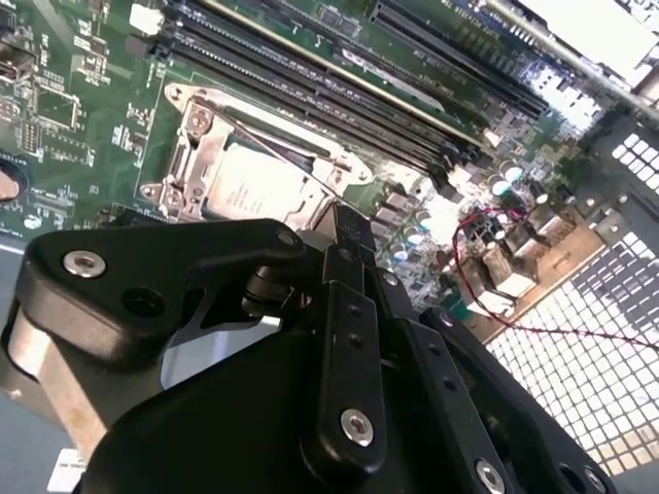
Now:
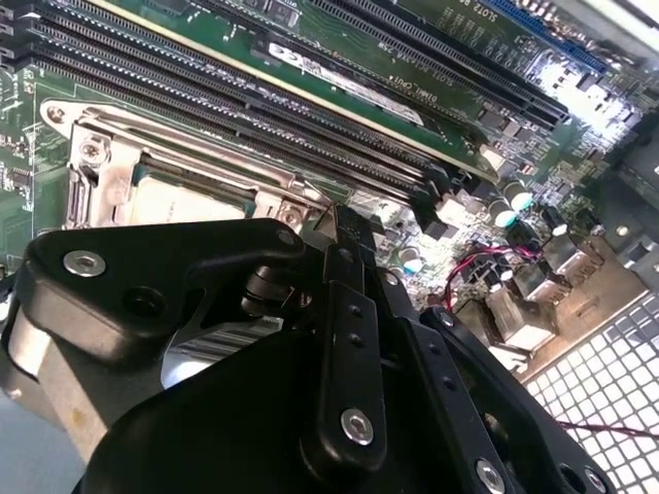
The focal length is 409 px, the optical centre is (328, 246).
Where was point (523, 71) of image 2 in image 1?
[517, 75]
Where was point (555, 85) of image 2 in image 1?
[540, 87]
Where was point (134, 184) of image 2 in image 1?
[224, 149]
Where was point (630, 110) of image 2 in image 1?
[596, 108]
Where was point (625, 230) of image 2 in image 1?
[592, 201]
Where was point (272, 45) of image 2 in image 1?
[344, 51]
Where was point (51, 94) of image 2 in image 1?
[175, 78]
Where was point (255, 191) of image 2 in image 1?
[313, 158]
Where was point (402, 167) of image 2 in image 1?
[424, 144]
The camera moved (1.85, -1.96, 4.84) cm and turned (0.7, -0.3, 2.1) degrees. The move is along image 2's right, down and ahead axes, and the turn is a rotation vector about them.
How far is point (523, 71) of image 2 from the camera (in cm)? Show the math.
In image 1: (517, 75)
Lens distortion: small
Corrected for the turn = (517, 75) rotated by (-0.7, 0.3, -2.1) degrees = (512, 74)
Disparity in x = 512 − 523 = -11 px
Pixels from centre = 512 − 328 = 184 px
Depth = (focal length × move right − pixels from centre × move ahead) / disparity = (409 × 1.85 − 184 × 4.84) / (-11) = (756.65 − 890.56) / (-11) = -133.91 / (-11) = 12.2 cm
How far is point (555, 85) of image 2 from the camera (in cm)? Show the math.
In image 1: (540, 87)
Lens distortion: small
Corrected for the turn = (540, 87) rotated by (-0.7, 0.3, -2.1) degrees = (536, 85)
Disparity in x = 536 − 555 = -19 px
Pixels from centre = 536 − 328 = 208 px
Depth = (focal length × move right − pixels from centre × move ahead) / disparity = (409 × 1.85 − 208 × 4.84) / (-19) = (756.65 − 1006.72) / (-19) = -250.07 / (-19) = 13.2 cm
